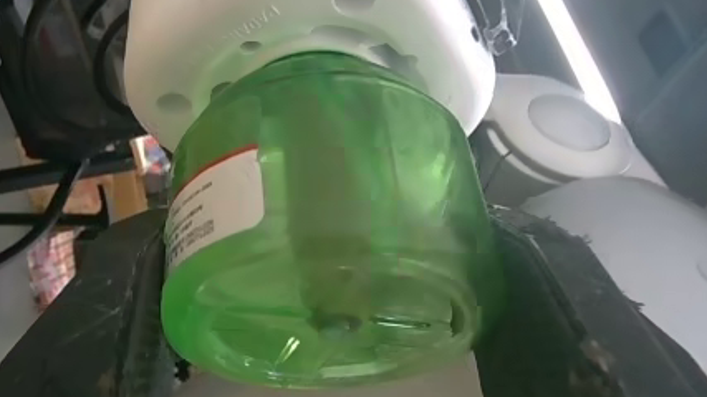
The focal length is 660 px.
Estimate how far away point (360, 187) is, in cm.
7.0
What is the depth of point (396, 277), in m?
0.07
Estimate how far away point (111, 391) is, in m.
0.06
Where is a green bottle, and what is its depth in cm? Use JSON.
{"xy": [317, 224], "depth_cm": 6.8}
